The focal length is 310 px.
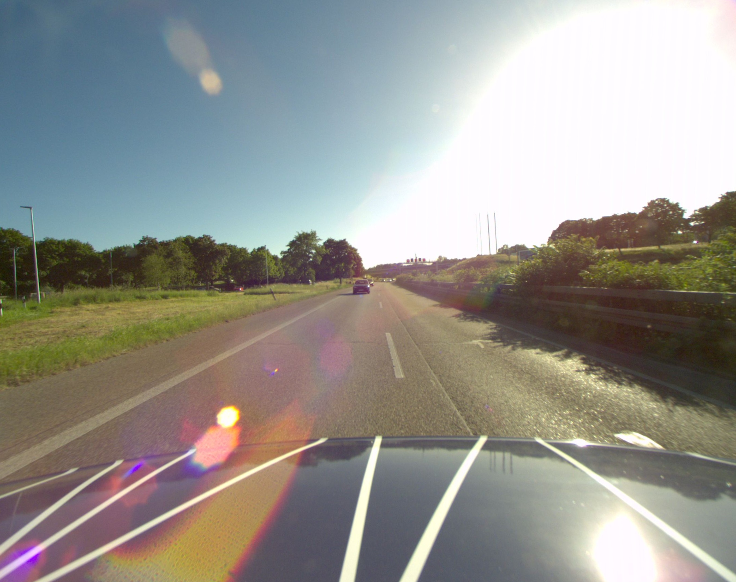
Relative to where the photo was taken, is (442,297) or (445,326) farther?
(442,297)

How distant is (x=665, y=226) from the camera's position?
7481 cm

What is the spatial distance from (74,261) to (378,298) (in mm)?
73614

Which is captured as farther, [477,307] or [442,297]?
[442,297]

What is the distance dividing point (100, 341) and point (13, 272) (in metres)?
102

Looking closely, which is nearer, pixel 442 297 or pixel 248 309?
pixel 248 309

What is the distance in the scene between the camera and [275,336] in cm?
961

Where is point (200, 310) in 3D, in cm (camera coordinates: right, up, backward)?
(-986, -111, -1881)

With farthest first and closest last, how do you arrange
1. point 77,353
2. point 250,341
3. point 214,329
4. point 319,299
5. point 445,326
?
point 319,299 → point 214,329 → point 445,326 → point 250,341 → point 77,353

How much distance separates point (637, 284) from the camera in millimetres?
6230

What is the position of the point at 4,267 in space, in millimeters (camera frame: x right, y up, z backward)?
(-80179, 5233, -71719)

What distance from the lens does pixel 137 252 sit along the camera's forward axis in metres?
67.2

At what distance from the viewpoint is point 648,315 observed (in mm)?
5963

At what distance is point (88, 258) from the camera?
225 feet

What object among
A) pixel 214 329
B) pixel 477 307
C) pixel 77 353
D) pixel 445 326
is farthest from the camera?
pixel 477 307

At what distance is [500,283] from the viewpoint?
1452 centimetres

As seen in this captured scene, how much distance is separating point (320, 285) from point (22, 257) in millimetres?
71872

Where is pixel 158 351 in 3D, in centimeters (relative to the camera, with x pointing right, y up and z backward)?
(-529, -153, -815)

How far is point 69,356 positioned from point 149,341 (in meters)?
2.11

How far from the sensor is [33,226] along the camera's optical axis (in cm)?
2745

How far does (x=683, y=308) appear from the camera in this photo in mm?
5131

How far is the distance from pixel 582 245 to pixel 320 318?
34.2ft

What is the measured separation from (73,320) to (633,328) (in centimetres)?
2087
